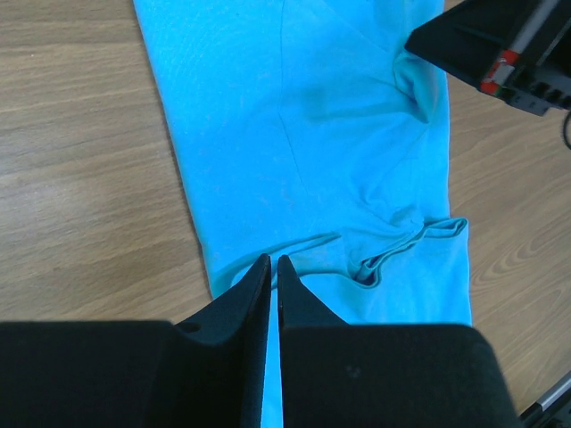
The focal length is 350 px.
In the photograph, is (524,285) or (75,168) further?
(524,285)

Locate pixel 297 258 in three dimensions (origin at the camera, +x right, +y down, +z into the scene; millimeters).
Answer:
(6, 26, 230)

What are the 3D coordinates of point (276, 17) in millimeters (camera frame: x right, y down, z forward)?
(-7, -126, 218)

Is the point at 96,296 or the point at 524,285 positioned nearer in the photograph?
the point at 96,296

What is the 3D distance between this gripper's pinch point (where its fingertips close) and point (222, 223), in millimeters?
74

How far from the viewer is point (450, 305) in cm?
30.1

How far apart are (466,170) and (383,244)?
125 mm

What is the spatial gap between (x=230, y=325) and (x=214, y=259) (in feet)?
0.460

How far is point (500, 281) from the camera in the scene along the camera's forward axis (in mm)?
354

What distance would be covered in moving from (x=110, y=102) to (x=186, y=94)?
0.041 meters

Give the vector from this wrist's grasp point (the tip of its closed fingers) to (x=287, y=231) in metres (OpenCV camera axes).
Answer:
(0.006, -0.010, 0.082)

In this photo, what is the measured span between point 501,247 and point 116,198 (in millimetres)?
351

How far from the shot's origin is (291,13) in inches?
8.73

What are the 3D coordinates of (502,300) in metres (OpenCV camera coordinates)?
(0.223, 0.085, 0.360)

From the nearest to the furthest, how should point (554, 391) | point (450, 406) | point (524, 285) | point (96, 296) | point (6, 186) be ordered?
1. point (450, 406)
2. point (6, 186)
3. point (96, 296)
4. point (524, 285)
5. point (554, 391)

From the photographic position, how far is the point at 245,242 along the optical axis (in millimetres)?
219

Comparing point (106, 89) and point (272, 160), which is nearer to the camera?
point (106, 89)

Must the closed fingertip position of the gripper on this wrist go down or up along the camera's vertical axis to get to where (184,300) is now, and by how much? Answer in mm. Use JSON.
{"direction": "down", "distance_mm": 31}

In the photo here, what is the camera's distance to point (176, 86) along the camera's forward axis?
195 mm

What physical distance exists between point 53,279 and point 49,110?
8.7 cm

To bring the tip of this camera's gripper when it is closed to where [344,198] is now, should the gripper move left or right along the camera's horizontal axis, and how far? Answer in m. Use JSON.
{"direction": "right", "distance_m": 0.047}

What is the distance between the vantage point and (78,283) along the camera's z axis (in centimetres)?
18.7

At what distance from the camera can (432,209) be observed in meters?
0.283

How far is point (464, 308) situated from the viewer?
11.98 inches

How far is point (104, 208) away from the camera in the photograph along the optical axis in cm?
18.9

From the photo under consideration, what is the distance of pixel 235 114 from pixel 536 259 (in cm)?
36.6

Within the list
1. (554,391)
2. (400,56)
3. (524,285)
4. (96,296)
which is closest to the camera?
(96,296)
